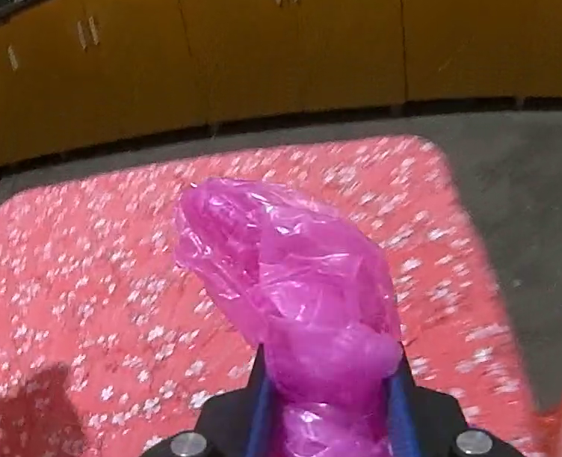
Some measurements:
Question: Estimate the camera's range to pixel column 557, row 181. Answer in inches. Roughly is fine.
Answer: Pixel column 557, row 181 sits about 46 inches away.

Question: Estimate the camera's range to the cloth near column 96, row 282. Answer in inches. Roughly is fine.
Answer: The cloth near column 96, row 282 sits about 15 inches away.

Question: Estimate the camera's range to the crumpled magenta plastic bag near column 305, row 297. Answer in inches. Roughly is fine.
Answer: The crumpled magenta plastic bag near column 305, row 297 sits about 5 inches away.

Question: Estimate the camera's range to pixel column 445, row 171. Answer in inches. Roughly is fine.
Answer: Pixel column 445, row 171 sits about 16 inches away.

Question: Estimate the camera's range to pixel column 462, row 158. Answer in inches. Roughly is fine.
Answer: Pixel column 462, row 158 sits about 53 inches away.

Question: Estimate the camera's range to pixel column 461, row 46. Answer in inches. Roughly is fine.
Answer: Pixel column 461, row 46 sits about 56 inches away.

